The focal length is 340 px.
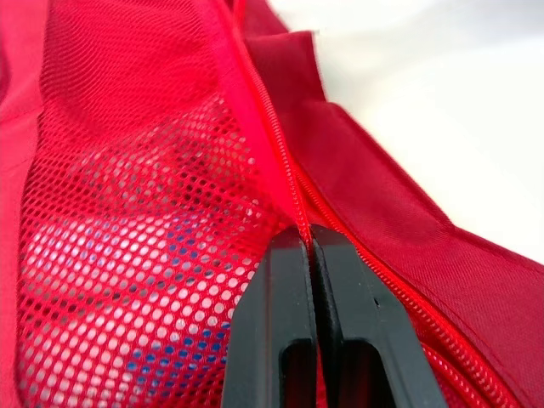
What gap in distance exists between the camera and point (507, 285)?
0.099 meters

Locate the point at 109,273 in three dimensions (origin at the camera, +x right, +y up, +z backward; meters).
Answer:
(-0.052, -0.021, -0.105)

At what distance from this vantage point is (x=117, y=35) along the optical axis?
0.538 ft

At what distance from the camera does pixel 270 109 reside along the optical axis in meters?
0.107

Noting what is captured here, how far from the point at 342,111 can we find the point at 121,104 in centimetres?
9.8

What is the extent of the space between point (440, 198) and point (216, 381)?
91 millimetres

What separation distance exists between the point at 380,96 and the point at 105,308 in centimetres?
14.1

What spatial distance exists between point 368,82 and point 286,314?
13.7 centimetres

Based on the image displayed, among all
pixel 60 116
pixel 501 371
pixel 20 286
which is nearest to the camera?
pixel 501 371

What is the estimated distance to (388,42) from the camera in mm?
178

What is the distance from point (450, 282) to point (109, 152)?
0.424 feet

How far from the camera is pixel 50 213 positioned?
0.120m

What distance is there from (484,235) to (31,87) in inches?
7.80

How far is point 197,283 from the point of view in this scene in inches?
3.91

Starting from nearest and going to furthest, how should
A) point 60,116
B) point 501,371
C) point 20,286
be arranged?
point 501,371 < point 20,286 < point 60,116

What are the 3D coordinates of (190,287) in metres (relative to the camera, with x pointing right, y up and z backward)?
(-0.024, -0.024, -0.099)

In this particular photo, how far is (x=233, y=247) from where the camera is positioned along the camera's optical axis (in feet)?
0.340

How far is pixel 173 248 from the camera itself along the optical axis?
4.17 inches

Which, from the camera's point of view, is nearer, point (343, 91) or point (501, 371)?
point (501, 371)

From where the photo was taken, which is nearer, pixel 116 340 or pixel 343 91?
pixel 116 340

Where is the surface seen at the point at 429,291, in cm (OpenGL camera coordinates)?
(4.6, -2.5, -9.8)

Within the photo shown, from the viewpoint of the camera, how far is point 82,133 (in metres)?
0.142
